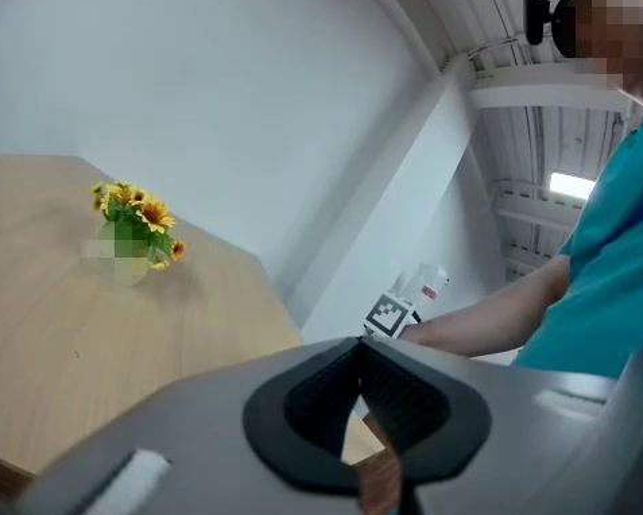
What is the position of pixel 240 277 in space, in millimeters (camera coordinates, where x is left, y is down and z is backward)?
(292, 72, -725)

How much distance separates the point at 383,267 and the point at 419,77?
4.944 feet

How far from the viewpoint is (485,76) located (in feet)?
3.124

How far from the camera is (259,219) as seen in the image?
3.496 ft

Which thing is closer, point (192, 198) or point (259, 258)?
point (192, 198)

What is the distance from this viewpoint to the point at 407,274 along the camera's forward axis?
72.59 inches

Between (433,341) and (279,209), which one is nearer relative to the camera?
(433,341)

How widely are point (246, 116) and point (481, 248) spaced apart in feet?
10.879

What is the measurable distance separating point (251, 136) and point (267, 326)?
87.5 cm

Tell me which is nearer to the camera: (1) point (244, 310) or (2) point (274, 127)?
(1) point (244, 310)

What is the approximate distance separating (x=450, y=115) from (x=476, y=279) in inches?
108.47

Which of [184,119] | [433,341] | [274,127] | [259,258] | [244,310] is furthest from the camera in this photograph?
[259,258]

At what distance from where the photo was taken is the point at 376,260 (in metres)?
1.206

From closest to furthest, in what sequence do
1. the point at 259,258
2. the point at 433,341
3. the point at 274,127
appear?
the point at 433,341
the point at 274,127
the point at 259,258

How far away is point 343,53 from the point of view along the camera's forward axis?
0.864 m

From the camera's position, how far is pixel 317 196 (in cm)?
115.9

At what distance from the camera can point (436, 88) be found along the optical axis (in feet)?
3.445

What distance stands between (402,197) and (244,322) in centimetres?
107.2

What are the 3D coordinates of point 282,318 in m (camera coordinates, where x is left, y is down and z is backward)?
(0.120, 0.186, -0.612)

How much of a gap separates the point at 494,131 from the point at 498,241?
2157mm

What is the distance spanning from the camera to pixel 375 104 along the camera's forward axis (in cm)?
108.0

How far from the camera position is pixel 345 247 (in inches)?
44.21

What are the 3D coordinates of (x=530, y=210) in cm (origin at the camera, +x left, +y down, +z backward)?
(-273.4, -57.4, -181.3)
